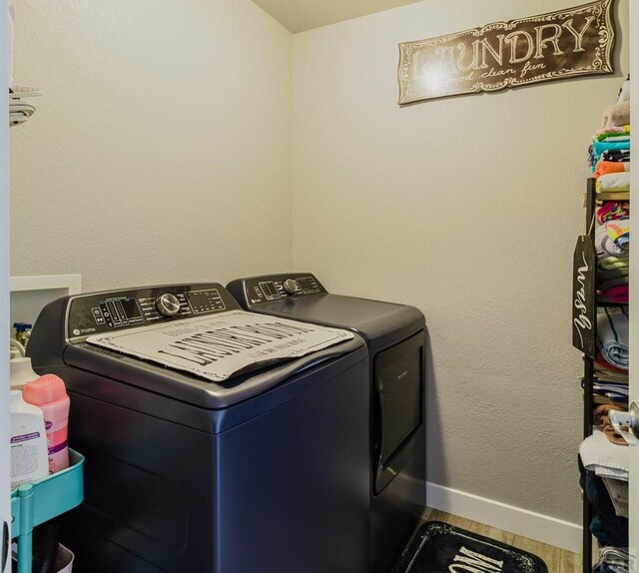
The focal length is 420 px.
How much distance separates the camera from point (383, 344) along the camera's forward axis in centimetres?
154

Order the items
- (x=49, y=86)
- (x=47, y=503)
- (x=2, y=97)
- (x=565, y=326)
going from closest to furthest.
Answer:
(x=2, y=97), (x=47, y=503), (x=49, y=86), (x=565, y=326)

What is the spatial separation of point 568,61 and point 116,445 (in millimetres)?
2065

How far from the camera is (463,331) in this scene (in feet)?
6.48

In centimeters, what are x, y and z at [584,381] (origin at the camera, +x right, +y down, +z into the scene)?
(79, 28, 126)

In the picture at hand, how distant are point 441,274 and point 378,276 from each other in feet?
1.03

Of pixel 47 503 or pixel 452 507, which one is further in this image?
pixel 452 507

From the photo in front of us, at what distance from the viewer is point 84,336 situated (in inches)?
46.2

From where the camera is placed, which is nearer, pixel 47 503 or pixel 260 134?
pixel 47 503

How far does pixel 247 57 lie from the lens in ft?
6.58

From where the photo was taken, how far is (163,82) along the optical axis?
161 cm

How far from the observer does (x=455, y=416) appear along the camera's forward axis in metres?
2.02

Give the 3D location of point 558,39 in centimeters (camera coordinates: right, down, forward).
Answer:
(96, -99, 171)

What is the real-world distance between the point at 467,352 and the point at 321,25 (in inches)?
71.3

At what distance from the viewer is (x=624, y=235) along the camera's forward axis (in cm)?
112

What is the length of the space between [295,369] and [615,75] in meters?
1.68

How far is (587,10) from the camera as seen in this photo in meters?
1.65

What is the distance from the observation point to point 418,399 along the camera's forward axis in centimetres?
196

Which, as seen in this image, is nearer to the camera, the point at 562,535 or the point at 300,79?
the point at 562,535

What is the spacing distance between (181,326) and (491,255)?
1.35m

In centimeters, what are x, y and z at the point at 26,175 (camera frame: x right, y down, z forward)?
(-86, -33, 125)

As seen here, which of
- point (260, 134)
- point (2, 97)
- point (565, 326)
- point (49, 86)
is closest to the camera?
point (2, 97)

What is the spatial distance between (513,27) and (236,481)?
2003 millimetres
